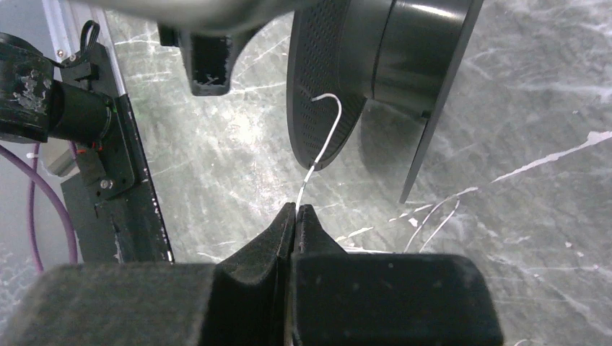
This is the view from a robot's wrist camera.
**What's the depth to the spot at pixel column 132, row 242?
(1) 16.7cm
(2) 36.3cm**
(2)

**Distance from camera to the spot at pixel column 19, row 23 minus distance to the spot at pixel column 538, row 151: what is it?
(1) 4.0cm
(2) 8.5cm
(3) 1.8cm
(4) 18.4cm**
(4)

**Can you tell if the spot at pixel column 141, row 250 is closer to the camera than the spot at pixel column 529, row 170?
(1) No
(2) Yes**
(1)

